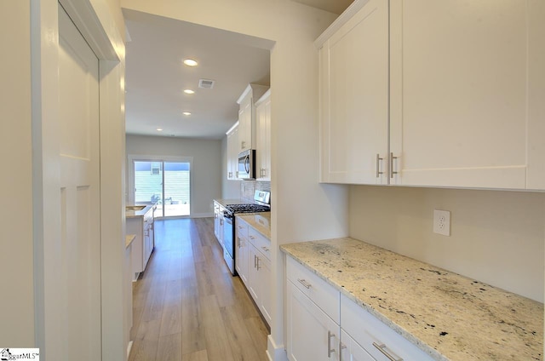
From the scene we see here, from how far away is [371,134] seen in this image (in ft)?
3.98

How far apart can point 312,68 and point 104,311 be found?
200cm

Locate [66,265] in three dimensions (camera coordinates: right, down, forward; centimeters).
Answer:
(-85, 35, 94)

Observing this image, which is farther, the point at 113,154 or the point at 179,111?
the point at 179,111

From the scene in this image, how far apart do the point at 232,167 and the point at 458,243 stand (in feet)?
12.9

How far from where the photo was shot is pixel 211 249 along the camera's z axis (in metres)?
4.32

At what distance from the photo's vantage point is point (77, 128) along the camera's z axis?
1046 mm

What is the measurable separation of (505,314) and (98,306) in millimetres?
1842

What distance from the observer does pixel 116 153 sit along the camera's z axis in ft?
4.17

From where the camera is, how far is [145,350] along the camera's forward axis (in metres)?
1.82

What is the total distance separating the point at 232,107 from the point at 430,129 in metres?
3.50

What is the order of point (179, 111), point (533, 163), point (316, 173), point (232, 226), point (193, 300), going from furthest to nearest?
point (179, 111) > point (232, 226) > point (193, 300) > point (316, 173) > point (533, 163)

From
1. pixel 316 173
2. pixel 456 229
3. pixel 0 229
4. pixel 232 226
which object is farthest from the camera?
pixel 232 226

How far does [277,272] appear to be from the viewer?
63.8 inches

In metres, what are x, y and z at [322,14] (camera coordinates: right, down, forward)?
(0.37, -1.23, 1.70)

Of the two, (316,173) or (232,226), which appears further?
(232,226)

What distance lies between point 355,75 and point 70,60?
138cm

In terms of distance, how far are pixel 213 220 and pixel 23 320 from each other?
683cm

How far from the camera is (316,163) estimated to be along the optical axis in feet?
5.44

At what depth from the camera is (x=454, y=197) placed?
3.71ft

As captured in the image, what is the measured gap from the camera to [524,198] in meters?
0.90

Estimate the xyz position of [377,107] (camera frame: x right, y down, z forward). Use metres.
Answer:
(0.54, -0.38, 1.17)
